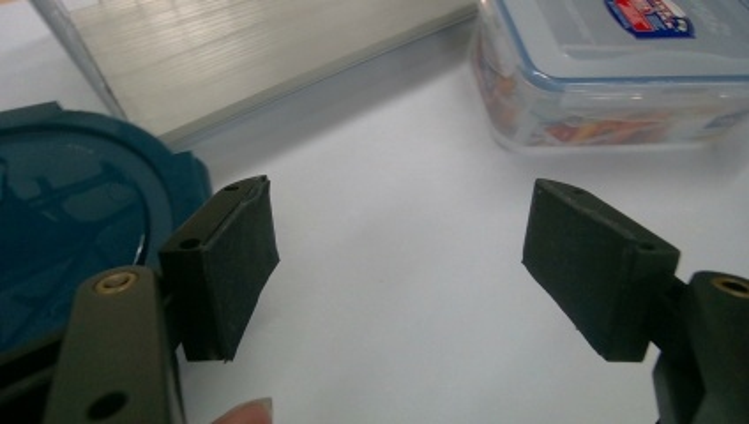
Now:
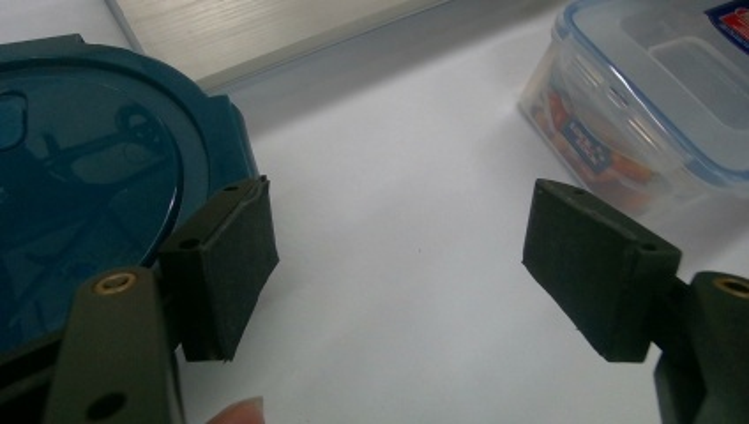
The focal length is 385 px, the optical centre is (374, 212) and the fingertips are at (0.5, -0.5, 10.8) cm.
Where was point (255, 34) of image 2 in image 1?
[224, 85]
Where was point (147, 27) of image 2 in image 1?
[124, 83]
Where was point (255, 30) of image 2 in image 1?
[224, 82]
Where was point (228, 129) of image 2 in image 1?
[191, 182]
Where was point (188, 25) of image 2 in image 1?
[162, 80]
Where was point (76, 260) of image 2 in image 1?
[65, 299]
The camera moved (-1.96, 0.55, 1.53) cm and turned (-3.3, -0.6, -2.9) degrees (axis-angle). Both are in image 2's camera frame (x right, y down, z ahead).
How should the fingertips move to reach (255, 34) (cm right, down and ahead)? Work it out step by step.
Match in image 1: (224, 85)
Lens distortion: small
Corrected for the turn = (224, 85) rotated by (3.3, 0.6, 2.9) degrees = (233, 53)
Disparity in x = 233 - 255 = -22 px
Pixels from centre = 233 - 374 = -141 px
Depth = (focal length * move right - pixels from centre * move ahead) / disparity = (385 * (-1.96) - (-141) * 1.53) / (-22) = (-754.6 - (-215.73)) / (-22) = -538.87 / (-22) = 24.5 cm
Right of the camera = (x - centre x) * depth / focal length = (255 - 374) * 24.5 / 385 = -7.6 cm
Down from the camera = (y - centre y) * depth / focal length = (34 - 212) * 24.5 / 385 = -11.3 cm
Offset = (right, down, depth) - fingertips = (-7.6, -11.3, 24.5) - (0.5, -0.5, 10.8) = (-8.1, -10.8, 13.7) cm
If I closed now, would that point be between the fingertips? no
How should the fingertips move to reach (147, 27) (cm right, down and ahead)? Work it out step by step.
Match in image 1: (124, 83)
Lens distortion: small
Corrected for the turn = (124, 83) rotated by (3.3, 0.6, 2.9) degrees = (132, 46)
Disparity in y = 46 - 27 = 19 px
Pixels from centre = 46 - 212 = -166 px
Depth = (focal length * move down - pixels from centre * move ahead) / disparity = (385 * 0.55 - (-166) * 1.53) / 19 = (211.75 - (-253.98)) / 19 = 465.73 / 19 = 24.5 cm
Right of the camera ~ -14.6 cm
Down from the camera ~ -11.9 cm
Offset = (right, down, depth) - fingertips = (-14.6, -11.9, 24.5) - (0.5, -0.5, 10.8) = (-15.1, -11.4, 13.7) cm
If I closed now, would that point be between the fingertips? no
